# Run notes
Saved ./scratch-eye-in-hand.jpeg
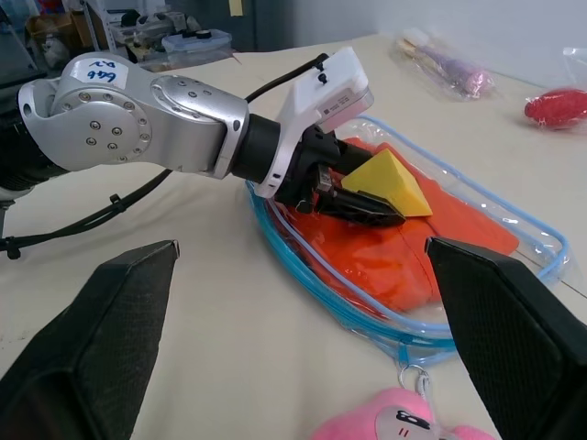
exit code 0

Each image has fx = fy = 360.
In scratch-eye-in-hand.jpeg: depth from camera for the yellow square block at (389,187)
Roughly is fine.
Maybe 11 inches.
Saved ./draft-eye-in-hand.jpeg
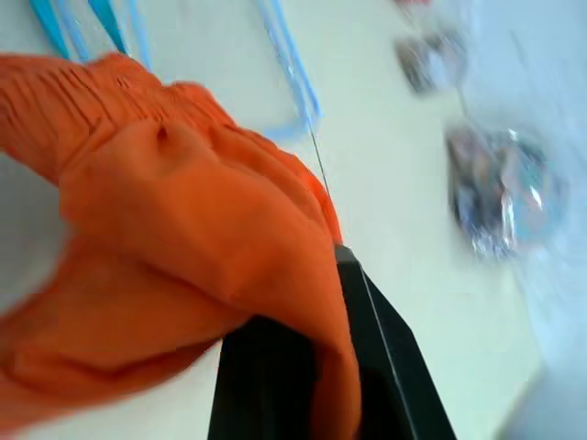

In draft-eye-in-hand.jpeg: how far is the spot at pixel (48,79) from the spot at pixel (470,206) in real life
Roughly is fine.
Estimated: 20 inches.
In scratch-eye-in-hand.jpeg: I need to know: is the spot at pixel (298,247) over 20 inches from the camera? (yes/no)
no
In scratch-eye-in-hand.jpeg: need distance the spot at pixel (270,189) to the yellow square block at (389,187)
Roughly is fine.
Somewhere around 4 inches.
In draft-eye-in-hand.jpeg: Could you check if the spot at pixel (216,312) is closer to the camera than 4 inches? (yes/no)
yes
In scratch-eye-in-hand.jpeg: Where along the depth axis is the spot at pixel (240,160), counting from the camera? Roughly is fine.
Depth: 9 inches.
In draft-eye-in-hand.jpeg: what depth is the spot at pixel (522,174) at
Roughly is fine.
Around 19 inches.
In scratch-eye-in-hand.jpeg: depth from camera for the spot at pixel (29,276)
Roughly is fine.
Roughly 11 inches from the viewpoint.
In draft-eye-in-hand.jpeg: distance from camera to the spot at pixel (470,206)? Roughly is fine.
Close to 20 inches.
